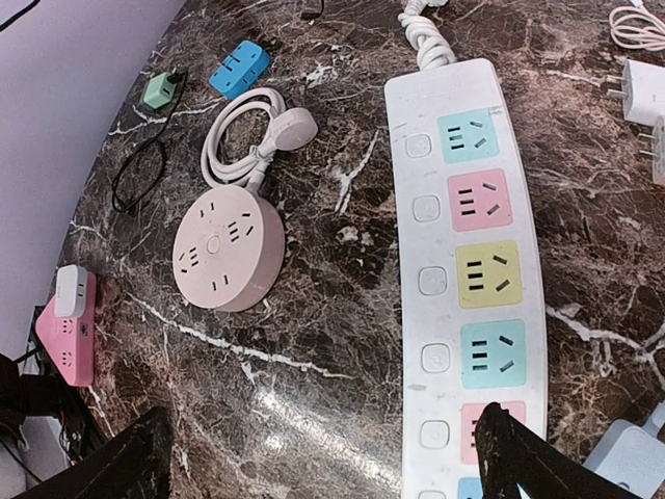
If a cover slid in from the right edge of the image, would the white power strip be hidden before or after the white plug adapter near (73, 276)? Before.
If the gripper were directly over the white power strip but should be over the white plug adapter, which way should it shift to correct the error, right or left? Left.
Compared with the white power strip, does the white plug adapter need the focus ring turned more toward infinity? Yes.
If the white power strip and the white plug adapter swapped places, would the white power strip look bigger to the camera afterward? No.
